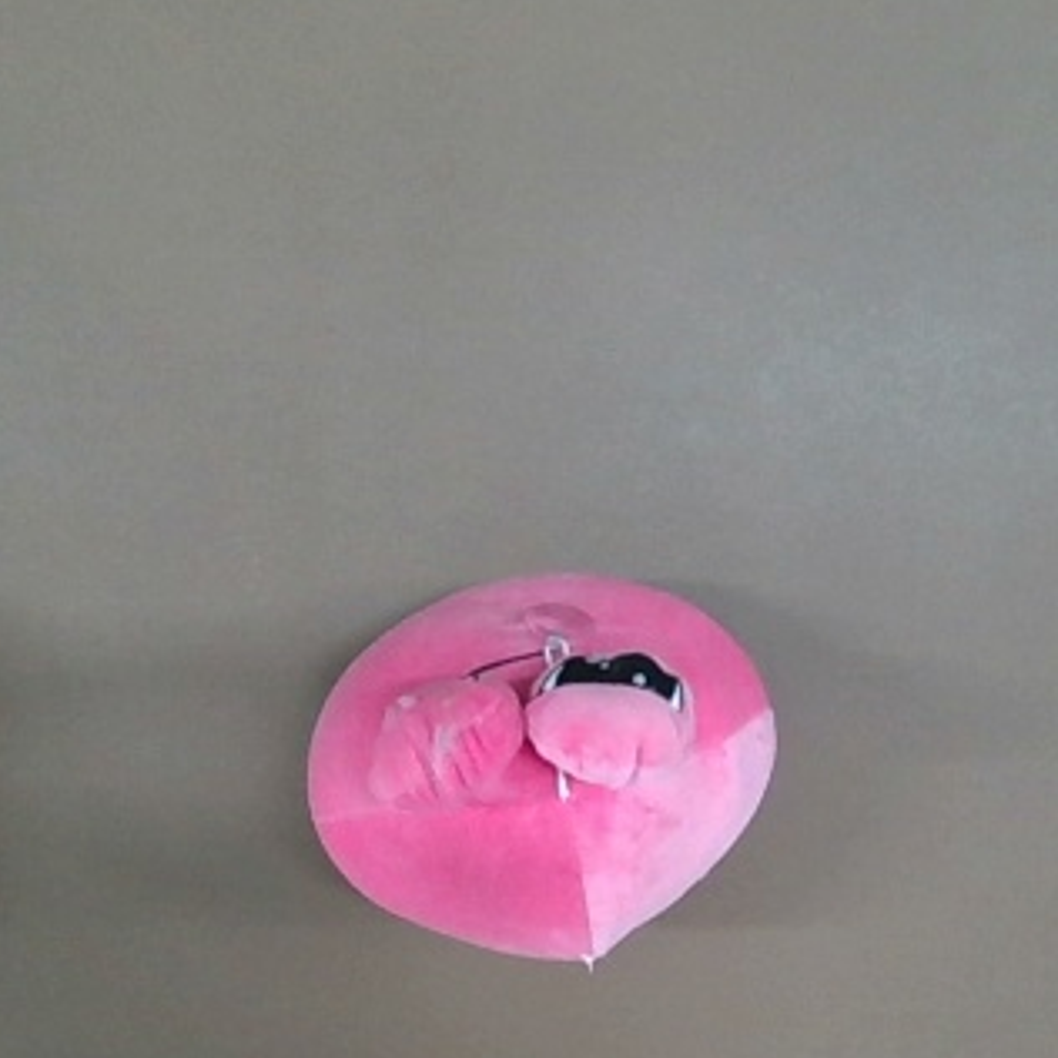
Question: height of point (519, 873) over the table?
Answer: 13.7 cm

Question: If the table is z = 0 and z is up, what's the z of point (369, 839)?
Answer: 11.5 cm

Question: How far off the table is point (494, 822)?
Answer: 14.5 cm

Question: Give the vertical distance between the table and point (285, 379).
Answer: 0.0 cm

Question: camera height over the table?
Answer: 59.3 cm

